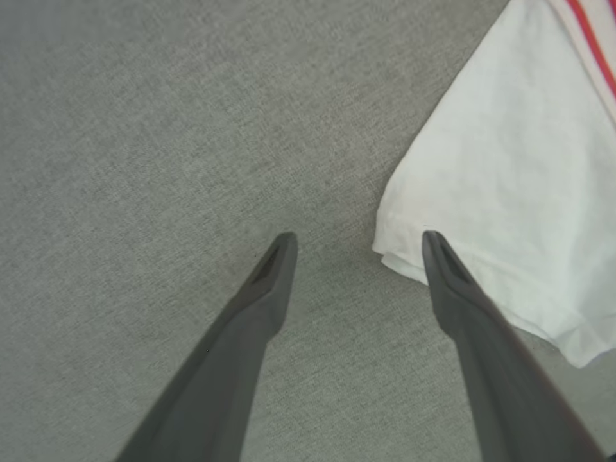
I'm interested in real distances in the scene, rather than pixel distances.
Prompt: The point at (584, 178) to the point at (309, 199), how far?
Response: 121 mm

Prompt: What's the camera's distance to the point at (584, 178)?
Response: 119 mm

Prompt: is the point at (549, 65) further away than 81 mm from cam
(Y/N)
Response: Y

Prompt: The point at (594, 36) vs the point at (442, 405): is the first one farther from the camera? (Y/N)
Response: N

